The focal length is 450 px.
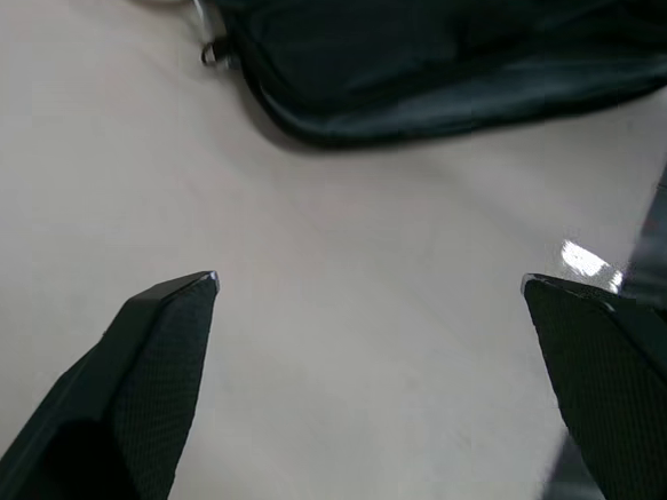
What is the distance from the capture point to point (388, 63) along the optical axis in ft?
0.905

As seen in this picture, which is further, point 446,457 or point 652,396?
point 446,457

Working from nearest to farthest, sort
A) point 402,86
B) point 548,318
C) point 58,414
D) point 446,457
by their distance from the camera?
point 58,414 < point 548,318 < point 446,457 < point 402,86

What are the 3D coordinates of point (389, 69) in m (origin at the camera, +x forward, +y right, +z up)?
(0.274, 0.034, 0.111)

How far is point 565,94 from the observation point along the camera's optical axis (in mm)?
307

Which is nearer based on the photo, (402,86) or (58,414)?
(58,414)

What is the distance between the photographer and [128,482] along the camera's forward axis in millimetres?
61

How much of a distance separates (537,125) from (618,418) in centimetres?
30.3

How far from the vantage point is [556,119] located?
0.335 metres

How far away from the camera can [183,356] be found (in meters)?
0.080

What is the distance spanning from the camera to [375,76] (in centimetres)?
27.0

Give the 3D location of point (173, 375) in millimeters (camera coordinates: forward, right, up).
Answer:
(75, -27, -21)

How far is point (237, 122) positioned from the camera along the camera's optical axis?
28.3cm

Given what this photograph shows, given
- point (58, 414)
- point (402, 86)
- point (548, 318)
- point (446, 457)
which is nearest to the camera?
point (58, 414)

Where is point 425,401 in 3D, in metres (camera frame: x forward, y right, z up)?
(0.204, 0.041, -0.068)

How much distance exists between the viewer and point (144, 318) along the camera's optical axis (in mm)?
72

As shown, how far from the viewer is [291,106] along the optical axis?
0.255m

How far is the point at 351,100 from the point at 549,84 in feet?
0.467

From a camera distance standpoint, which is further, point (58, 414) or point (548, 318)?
point (548, 318)

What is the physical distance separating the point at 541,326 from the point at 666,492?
0.124 ft

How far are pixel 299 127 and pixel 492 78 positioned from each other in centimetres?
13.0

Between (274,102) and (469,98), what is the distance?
0.122 m

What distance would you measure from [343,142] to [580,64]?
0.183m
